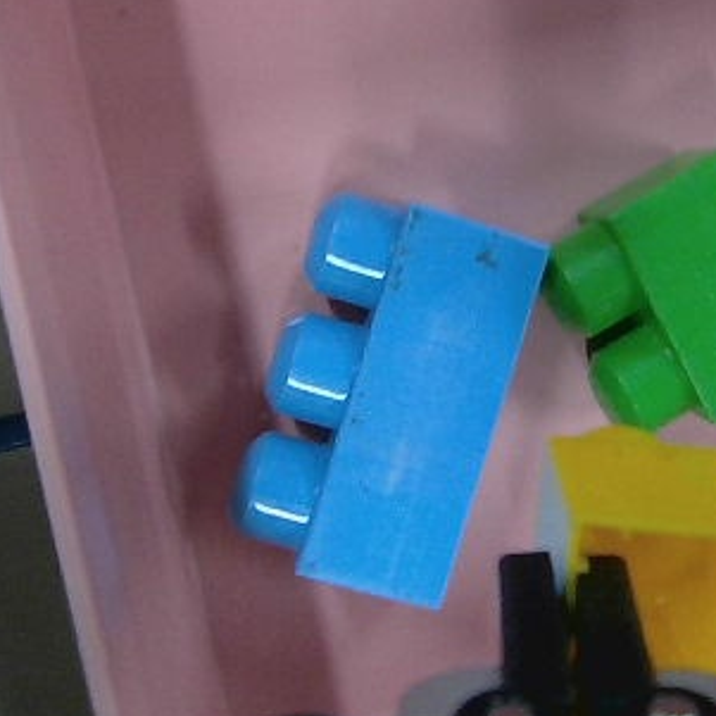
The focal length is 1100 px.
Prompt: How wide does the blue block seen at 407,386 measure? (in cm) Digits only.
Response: 5.8

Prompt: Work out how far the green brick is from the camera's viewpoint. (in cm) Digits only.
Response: 28.6

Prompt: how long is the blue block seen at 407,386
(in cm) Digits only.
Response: 9.4

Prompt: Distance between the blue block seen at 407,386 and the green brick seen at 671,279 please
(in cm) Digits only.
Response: 7.3

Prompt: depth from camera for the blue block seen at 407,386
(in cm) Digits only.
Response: 27.3

